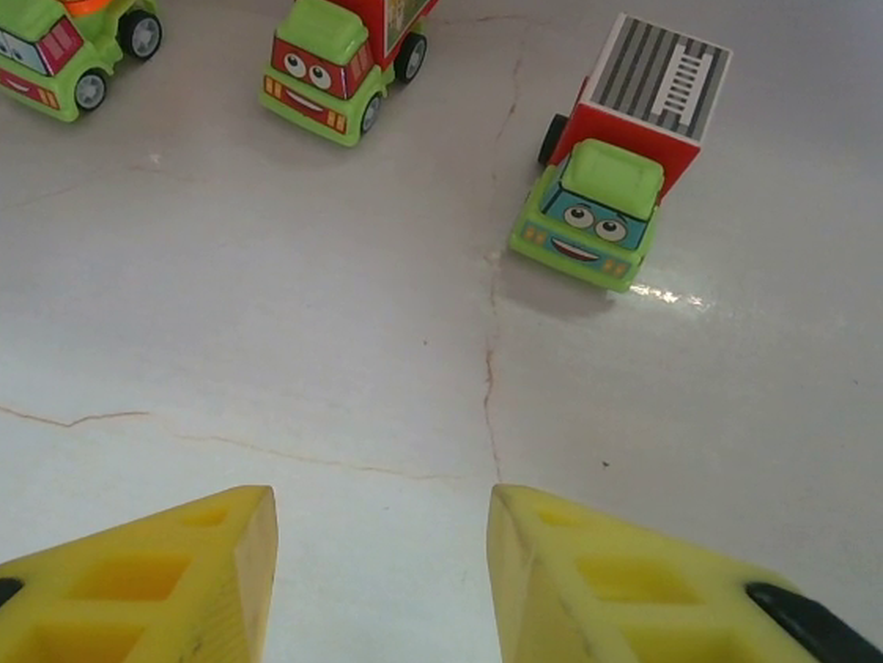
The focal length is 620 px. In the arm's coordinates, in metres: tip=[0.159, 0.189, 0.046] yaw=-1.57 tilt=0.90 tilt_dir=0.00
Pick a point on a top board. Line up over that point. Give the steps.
Top board: at (657, 76)
Spot straight below the gripper: (382, 535)
Gap right in the image ≈ 0.056 m
Gap up in the image ≈ 0.088 m
Image right, in the arm's axes = (cos(yaw), sin(yaw)) = (cos(-1.57), sin(-1.57)) = (0.001, -1.000)
Image up, in the arm's axes = (-sin(yaw), cos(yaw)) = (1.000, 0.001)
Move = gap right * image right + gap up * image up = 0.056 * (0.001, -1.000) + 0.088 * (1.000, 0.001) = (0.088, -0.056) m
Goal = tip + move = (0.159, 0.189) + (0.088, -0.056) = (0.247, 0.133) m
Length of the move = sqrt(0.088^2 + (-0.056)^2) = 0.104 m
Lined up before the move (within 0.02 m)? 0.104 >= 0.02, so no
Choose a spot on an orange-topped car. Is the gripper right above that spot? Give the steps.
Orange-topped car: at (62, 14)
Spot straight below the gripper: (382, 535)
Gap right in the image ≈ -0.079 m
Gap up in the image ≈ 0.115 m
Image right, in the arm's axes = (cos(yaw), sin(yaw)) = (cos(-1.57), sin(-1.57)) = (0.001, -1.000)
Image up, in the arm's axes = (-sin(yaw), cos(yaw)) = (1.000, 0.001)
Move = gap right * image right + gap up * image up = -0.079 * (0.001, -1.000) + 0.115 * (1.000, 0.001) = (0.115, 0.079) m
Goal = tip + move = (0.159, 0.189) + (0.115, 0.079) = (0.274, 0.268) m
Length of the move = sqrt(0.115^2 + 0.079^2) = 0.140 m
Lined up (within 0.02 m)? 0.140 >= 0.02, so no
